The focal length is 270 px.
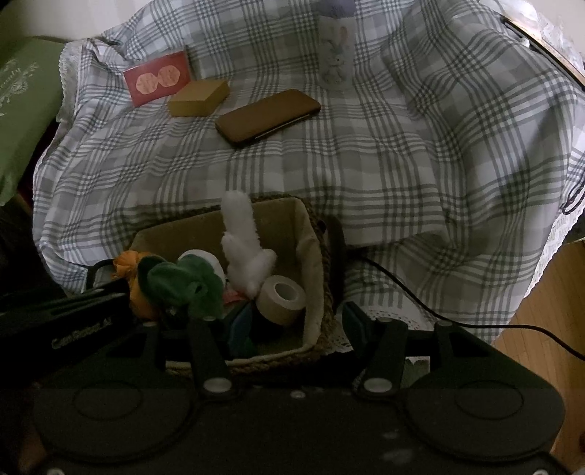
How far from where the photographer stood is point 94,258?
12.54 inches

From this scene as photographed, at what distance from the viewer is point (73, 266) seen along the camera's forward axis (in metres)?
0.32

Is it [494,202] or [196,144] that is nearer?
[494,202]

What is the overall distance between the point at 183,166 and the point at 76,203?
208 mm

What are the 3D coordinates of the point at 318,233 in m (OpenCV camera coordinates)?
(0.018, -0.008, 0.267)

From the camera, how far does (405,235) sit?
30.3 cm

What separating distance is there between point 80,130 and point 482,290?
0.75 m

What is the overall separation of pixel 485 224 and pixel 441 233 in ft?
0.20

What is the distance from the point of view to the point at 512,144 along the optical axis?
8.82 inches

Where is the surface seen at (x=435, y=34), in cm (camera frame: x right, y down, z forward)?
(20.8, -31.7, 28.9)

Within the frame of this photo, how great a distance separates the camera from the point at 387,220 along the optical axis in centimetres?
30.5

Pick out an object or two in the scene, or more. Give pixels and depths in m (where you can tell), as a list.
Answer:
- tan box (199,98): 0.401 m
- white fluffy toy (243,241): 0.271 m
- tape roll (281,300): 0.261 m
- red card (158,79): 0.441 m
- bunny-print bottle (336,51): 0.382 m
- black cable (431,312)

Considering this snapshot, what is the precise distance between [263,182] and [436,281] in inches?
10.07

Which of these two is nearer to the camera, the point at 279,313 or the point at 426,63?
the point at 279,313

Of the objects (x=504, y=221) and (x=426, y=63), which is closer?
(x=504, y=221)

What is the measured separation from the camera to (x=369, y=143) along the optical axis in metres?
0.33

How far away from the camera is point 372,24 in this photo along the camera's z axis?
406 mm

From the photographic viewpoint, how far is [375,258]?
332mm
